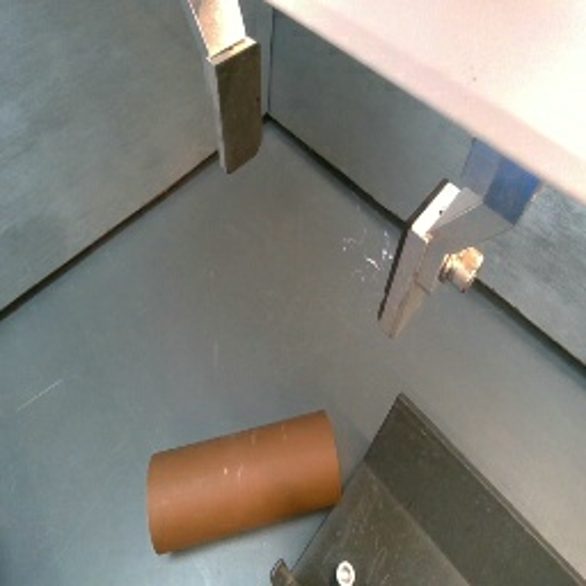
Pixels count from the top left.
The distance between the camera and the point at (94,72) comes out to 29.8 cm.
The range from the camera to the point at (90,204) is 30.2 cm.
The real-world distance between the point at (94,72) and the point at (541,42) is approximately 33.1 cm.
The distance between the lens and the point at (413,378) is 25.4 cm.
